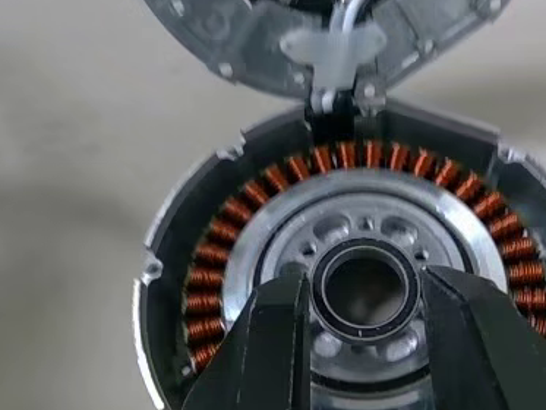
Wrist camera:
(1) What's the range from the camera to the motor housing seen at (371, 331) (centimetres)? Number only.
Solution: 10.9
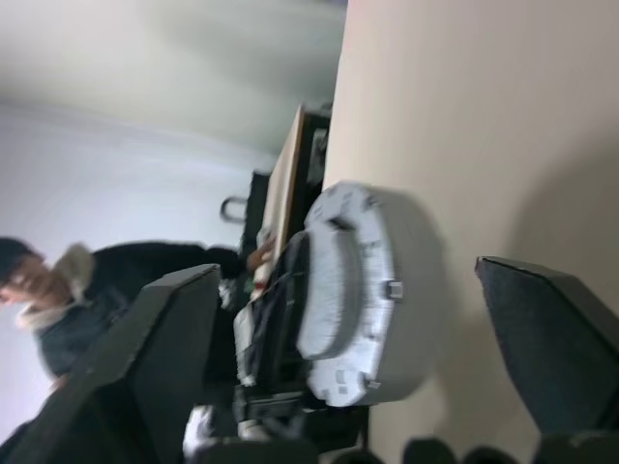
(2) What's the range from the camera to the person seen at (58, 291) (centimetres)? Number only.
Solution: 94.6
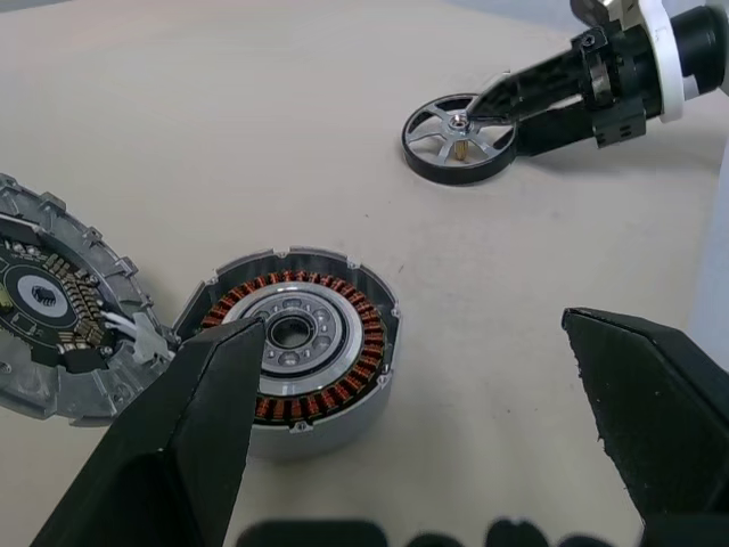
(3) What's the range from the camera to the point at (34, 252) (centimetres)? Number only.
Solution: 13.2
